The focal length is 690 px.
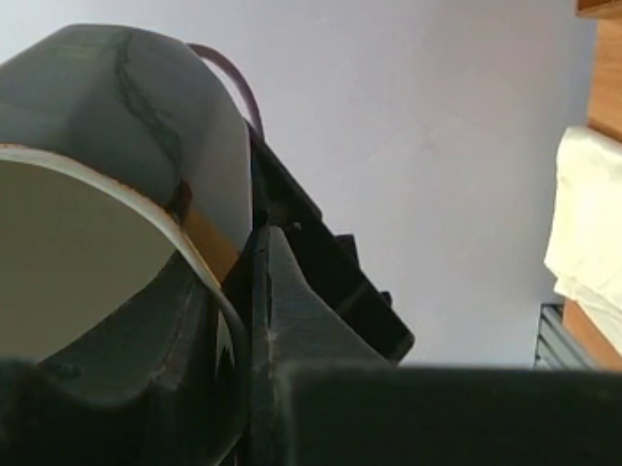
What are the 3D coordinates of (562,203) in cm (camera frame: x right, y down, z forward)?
(30.0, -3.7, 84.6)

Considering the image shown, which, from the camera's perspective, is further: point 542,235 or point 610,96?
point 542,235

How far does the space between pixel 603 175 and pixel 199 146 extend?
27.69 inches

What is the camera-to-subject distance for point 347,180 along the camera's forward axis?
902mm

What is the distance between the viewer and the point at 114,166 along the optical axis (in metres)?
0.11

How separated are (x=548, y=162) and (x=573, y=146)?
97mm

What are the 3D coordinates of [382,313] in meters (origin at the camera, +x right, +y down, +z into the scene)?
(0.024, 0.027, 0.241)

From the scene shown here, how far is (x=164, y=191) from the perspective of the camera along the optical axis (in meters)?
0.11

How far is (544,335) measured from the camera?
963 mm

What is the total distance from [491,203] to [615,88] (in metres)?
0.22

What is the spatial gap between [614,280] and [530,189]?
0.21m

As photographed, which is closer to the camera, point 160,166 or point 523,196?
point 160,166

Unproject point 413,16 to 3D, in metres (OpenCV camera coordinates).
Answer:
(0.127, -0.267, 0.839)

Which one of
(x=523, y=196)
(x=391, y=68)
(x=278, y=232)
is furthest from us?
(x=523, y=196)

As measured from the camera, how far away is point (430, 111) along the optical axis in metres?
0.88

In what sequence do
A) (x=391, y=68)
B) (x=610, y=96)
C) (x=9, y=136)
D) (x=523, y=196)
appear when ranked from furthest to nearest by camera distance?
(x=523, y=196) > (x=391, y=68) > (x=610, y=96) > (x=9, y=136)

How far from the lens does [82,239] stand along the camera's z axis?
0.15 metres

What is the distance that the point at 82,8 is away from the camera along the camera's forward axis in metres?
0.82

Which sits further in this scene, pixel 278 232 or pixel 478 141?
pixel 478 141

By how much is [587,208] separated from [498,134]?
0.511 feet

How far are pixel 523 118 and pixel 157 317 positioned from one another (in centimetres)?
85.7

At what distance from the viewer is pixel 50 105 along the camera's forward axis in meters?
0.12

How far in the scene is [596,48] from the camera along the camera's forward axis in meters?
0.80
